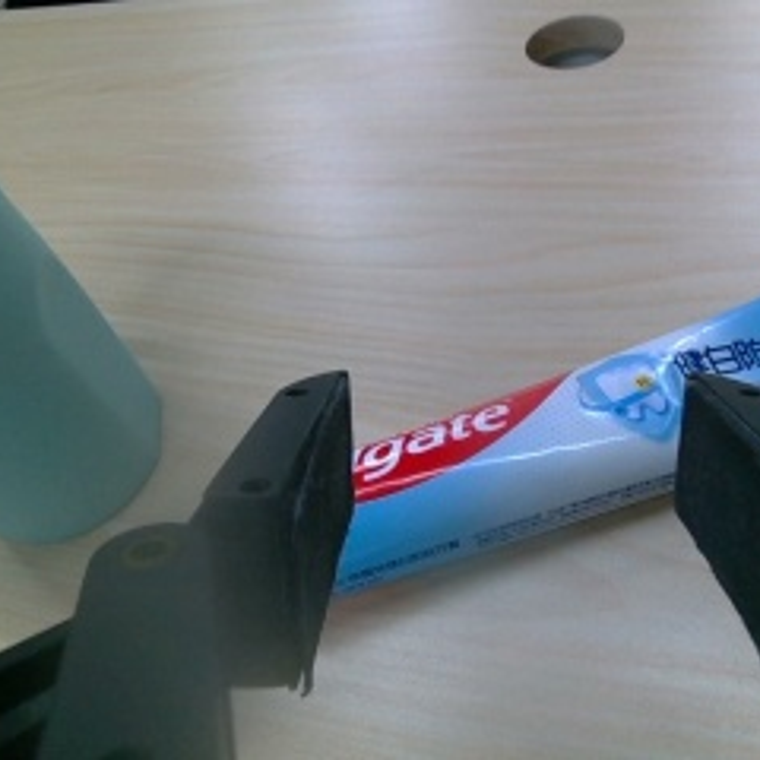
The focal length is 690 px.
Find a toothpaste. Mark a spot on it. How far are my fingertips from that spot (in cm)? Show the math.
Where the fingertips would meet: at (512, 419), depth ≈ 11.2 cm
Toothpaste: at (558, 451), depth ≈ 18.3 cm
Forward = object depth - fingertip depth = 18.3 - 11.2 = 7.1 cm
Right of the fingertips ≈ 1.8 cm
Down from the fingertips ≈ 1.3 cm
Total distance = √(forward² + right² + down²) = √(7.1² + 1.8² + 1.3²) = 7.4 cm
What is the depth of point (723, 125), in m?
0.29
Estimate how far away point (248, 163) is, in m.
0.34
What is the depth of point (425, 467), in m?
0.18
